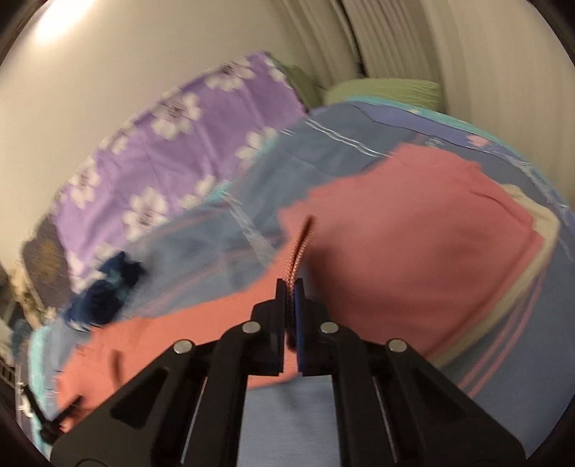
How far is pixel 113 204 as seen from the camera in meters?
0.758

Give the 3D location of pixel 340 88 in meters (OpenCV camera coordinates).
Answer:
(0.221, -0.583, 0.778)

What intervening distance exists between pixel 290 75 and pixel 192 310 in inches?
42.65

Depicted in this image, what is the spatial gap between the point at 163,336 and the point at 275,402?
19.0 cm

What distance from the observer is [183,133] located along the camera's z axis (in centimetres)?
81.6

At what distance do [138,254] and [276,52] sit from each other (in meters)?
1.266

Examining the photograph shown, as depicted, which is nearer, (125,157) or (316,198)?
(316,198)

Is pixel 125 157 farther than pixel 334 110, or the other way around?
pixel 125 157

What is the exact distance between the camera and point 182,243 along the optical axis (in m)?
0.520

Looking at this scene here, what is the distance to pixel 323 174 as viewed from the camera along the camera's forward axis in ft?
1.453

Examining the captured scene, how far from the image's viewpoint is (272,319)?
0.089m

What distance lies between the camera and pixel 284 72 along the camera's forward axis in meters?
0.878

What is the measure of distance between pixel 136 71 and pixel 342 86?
105.0cm

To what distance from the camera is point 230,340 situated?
0.069 m

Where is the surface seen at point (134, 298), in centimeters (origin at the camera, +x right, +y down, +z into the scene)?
(-30.9, 14.3, 34.6)

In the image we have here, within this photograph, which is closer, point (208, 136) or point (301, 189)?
point (301, 189)

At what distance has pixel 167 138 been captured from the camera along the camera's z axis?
2.630 ft

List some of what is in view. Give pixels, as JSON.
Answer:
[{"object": "pink cloth", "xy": [431, 234]}]
